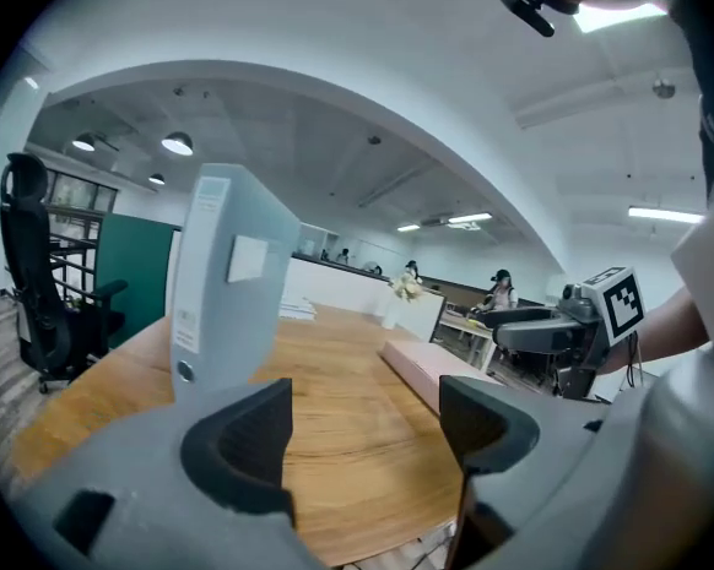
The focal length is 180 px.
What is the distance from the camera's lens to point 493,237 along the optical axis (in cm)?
431.2

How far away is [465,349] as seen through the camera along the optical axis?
133.54 inches

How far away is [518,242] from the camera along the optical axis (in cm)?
384.3

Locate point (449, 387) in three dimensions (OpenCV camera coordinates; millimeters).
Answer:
(44, 50, 76)

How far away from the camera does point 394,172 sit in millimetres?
4021

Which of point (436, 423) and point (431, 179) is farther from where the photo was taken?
point (431, 179)

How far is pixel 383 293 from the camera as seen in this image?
116.9cm

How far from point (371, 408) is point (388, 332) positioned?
22.21 inches

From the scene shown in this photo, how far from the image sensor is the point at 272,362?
38.3cm

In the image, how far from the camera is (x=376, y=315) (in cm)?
114.9

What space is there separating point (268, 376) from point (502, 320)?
425 millimetres

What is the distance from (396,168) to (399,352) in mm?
4500

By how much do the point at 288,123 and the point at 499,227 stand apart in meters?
5.78

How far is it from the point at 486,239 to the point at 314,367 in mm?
5996

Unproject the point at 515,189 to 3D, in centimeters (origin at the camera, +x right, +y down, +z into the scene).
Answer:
(176.9, -108.8, 153.9)

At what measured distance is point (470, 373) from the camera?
0.44m

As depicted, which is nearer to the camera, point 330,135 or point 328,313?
point 328,313

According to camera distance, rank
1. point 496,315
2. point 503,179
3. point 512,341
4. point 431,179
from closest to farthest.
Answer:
1. point 512,341
2. point 496,315
3. point 503,179
4. point 431,179

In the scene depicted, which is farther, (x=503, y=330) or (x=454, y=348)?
(x=454, y=348)

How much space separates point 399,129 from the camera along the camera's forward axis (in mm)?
1156

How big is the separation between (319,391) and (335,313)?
2.034 ft

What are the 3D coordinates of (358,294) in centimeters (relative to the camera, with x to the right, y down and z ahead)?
(1.1, 5.9, 111.8)

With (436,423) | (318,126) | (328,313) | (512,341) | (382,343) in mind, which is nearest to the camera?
(512,341)
